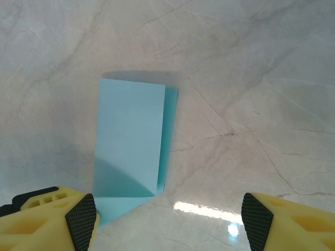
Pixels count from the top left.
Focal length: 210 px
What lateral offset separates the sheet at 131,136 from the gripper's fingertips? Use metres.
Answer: Left 0.04 metres
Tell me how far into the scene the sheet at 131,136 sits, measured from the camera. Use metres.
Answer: 0.21 metres
